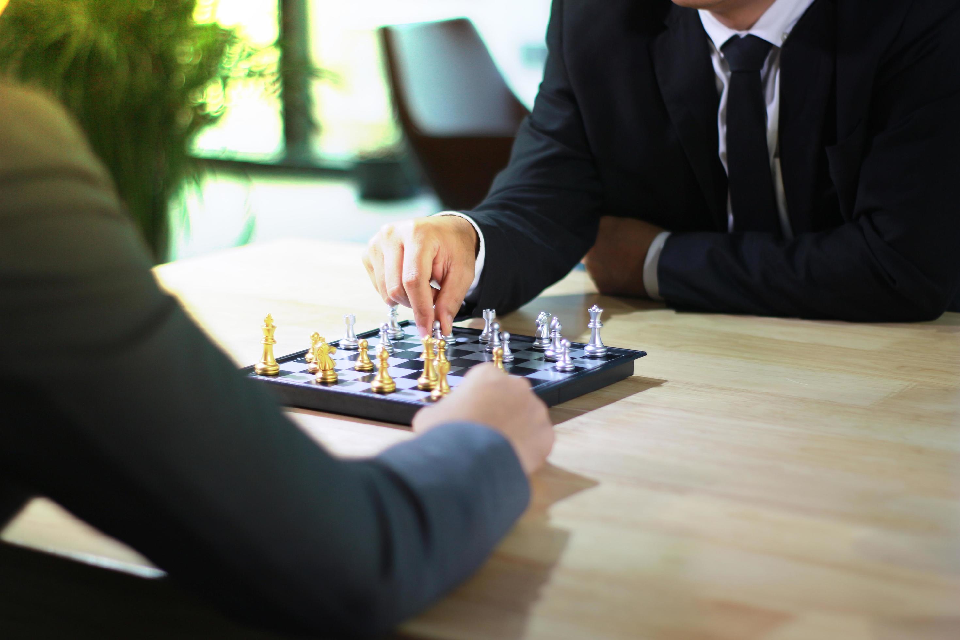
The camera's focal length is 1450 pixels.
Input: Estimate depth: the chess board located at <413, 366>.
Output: 42.7 inches
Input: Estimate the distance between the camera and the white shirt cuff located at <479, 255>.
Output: 50.6 inches
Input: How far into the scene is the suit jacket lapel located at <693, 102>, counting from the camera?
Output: 56.1 inches
